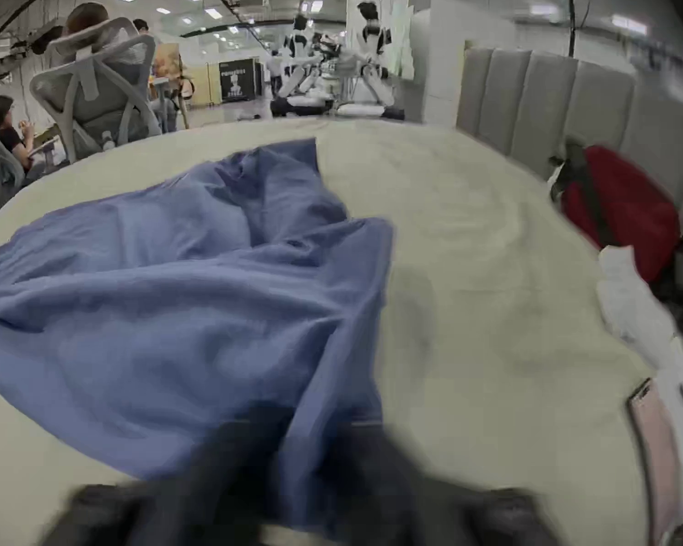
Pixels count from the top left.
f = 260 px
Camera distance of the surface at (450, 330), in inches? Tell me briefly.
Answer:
Approximately 6.3 in.
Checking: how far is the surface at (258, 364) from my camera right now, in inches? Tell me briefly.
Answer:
Around 4.2 in.
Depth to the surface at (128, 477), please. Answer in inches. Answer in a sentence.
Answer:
The camera is 2.4 in from the surface at (128, 477).
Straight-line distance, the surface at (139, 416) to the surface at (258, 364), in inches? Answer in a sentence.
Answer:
I get 2.6 in.
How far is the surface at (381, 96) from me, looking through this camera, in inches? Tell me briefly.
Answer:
About 89.9 in.
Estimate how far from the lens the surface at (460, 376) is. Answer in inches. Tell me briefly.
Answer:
About 5.3 in from the camera.
